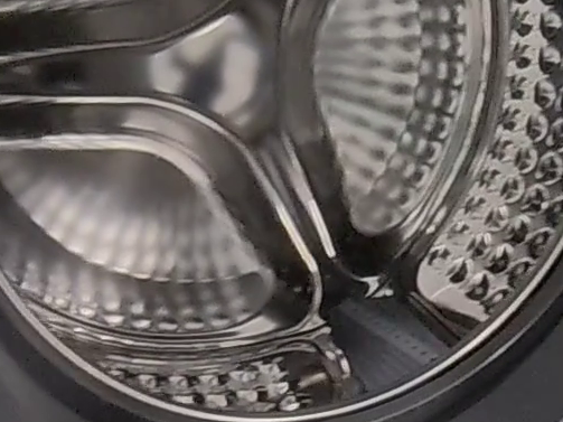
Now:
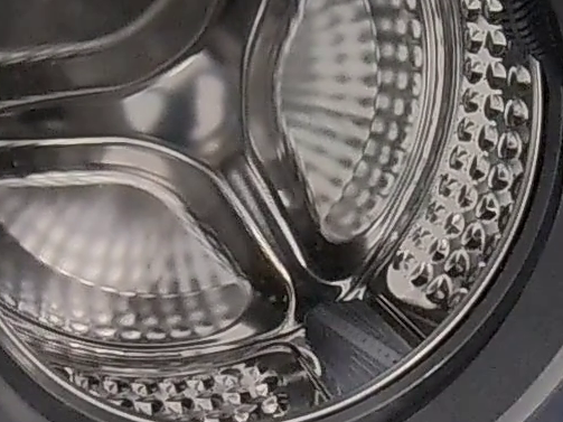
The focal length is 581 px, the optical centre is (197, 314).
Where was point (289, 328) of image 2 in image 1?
[313, 324]
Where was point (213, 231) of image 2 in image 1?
[238, 211]
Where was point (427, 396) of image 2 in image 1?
[473, 395]
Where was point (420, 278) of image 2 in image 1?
[458, 275]
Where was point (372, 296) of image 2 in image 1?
[403, 294]
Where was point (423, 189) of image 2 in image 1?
[462, 183]
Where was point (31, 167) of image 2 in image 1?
[46, 128]
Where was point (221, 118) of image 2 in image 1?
[252, 90]
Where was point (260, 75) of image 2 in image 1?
[301, 33]
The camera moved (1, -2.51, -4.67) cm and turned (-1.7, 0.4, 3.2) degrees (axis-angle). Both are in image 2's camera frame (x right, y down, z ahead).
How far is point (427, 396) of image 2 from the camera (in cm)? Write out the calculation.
In image 1: (473, 395)
Lens distortion: too large to triangulate
Depth by eye ≈ 34.3 cm
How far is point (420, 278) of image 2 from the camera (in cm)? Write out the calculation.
In image 1: (458, 275)
Lens distortion: too large to triangulate
Depth by eye ≈ 50.7 cm
